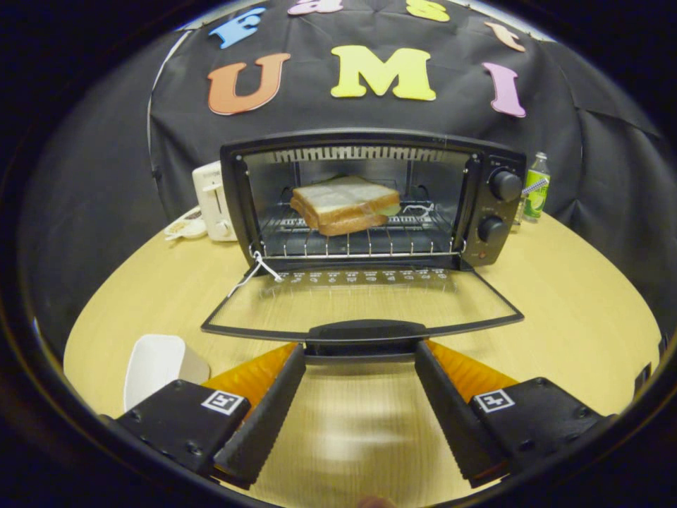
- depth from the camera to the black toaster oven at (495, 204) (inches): 8.2
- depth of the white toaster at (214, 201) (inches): 12.9
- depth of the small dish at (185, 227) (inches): 17.4
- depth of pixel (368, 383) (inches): 5.9
